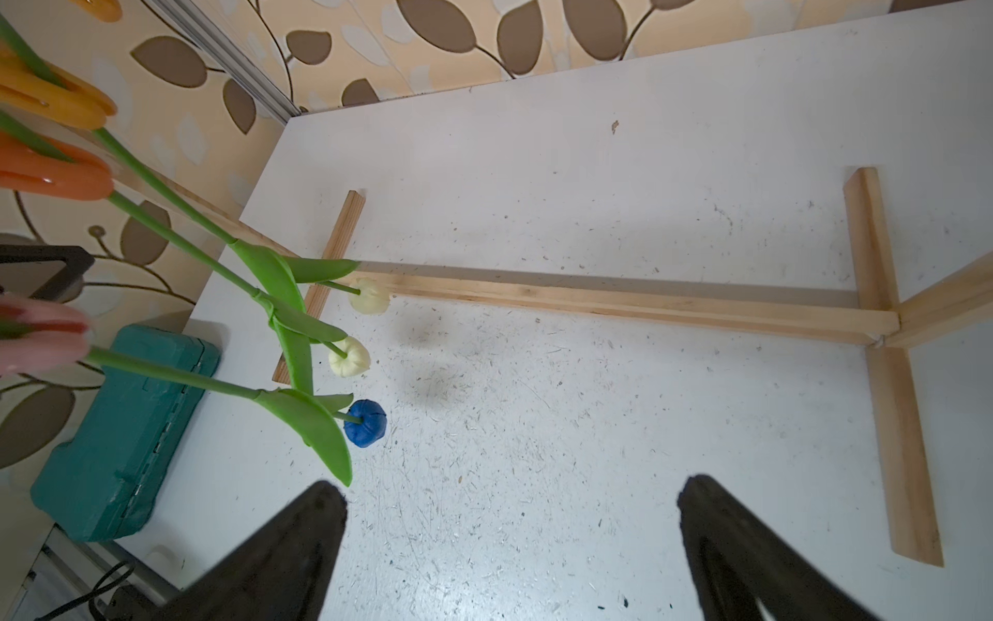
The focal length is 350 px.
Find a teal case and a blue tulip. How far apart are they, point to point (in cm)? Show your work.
Teal case: pixel (98, 484), depth ≈ 43.9 cm
Blue tulip: pixel (363, 434), depth ≈ 29.2 cm
Gap across the image ≈ 41.1 cm
Depth gap = 43.9 - 29.2 = 14.7 cm
Total distance = sqrt(gap across the image^2 + depth gap^2) = sqrt(41.1^2 + 14.7^2) = 43.6 cm
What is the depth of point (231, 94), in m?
0.66
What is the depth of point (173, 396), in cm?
47.2
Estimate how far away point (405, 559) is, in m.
0.33
